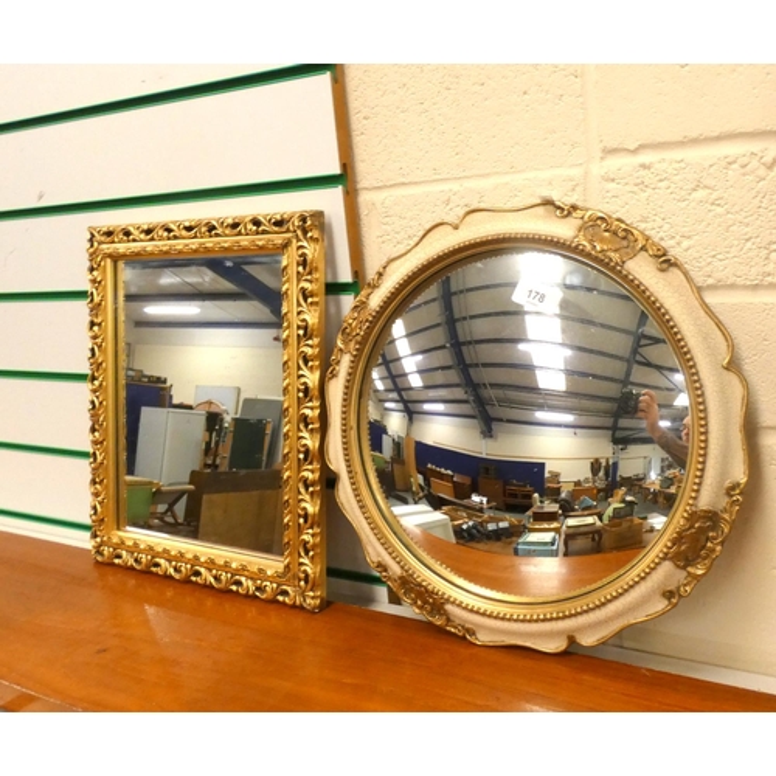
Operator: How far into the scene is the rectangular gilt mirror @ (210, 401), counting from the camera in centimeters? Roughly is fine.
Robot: 112
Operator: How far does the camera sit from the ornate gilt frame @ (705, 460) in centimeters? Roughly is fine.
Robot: 87
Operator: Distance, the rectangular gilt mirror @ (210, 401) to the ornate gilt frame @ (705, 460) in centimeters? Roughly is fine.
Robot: 57
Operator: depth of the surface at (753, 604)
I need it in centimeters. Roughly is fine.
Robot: 91
